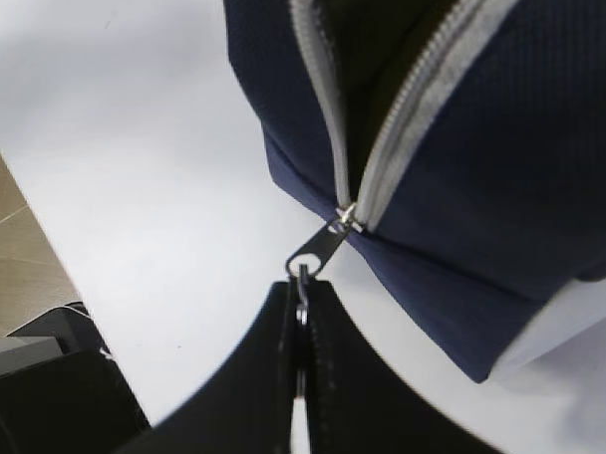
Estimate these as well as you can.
1. Need depth of the surface at (x=555, y=364) from the camera. I need it in cm.
Approximately 22.7cm
2. Need depth of the surface at (x=220, y=190) from the camera. I need it in cm.
Approximately 26.2cm
3. Need depth of the surface at (x=321, y=330) from the camera. I need it in cm.
Approximately 9.2cm
